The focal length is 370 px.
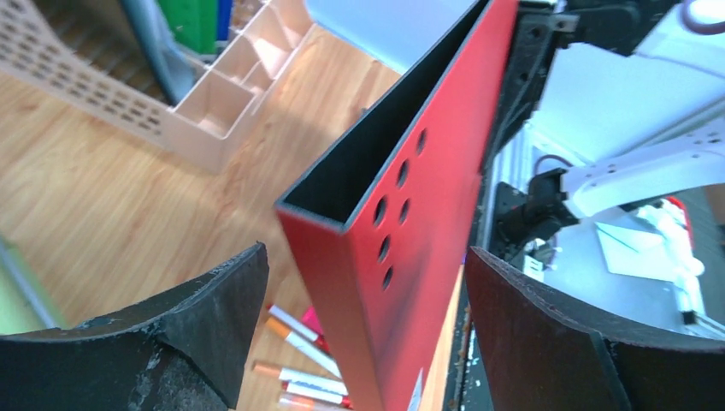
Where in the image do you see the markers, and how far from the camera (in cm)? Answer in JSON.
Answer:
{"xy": [295, 377], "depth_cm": 42.6}

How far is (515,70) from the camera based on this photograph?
0.937 feet

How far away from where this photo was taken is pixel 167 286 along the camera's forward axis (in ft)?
1.370

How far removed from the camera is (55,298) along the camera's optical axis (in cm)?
37.2

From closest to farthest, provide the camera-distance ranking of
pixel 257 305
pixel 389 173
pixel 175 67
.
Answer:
pixel 389 173 < pixel 257 305 < pixel 175 67

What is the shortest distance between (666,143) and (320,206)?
527 millimetres

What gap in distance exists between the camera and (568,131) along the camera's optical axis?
32.75 inches

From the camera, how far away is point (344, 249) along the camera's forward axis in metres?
0.084

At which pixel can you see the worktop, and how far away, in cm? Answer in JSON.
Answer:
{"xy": [103, 205], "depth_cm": 42.4}

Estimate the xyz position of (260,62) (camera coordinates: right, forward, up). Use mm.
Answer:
(-155, 523, 209)

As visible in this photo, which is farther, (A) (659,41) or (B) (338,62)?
(B) (338,62)

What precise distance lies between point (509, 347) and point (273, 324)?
0.383 metres

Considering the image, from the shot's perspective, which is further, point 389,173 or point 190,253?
point 190,253

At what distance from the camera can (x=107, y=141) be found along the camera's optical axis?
1.492 ft

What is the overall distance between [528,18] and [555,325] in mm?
261

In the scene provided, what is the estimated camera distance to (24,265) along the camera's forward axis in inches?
14.33

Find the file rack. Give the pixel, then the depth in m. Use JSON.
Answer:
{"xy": [214, 111], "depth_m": 0.510}

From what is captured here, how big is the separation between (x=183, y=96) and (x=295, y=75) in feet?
0.723

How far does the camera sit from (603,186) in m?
0.491

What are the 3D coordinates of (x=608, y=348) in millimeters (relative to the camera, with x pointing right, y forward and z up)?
(41, 62, -24)
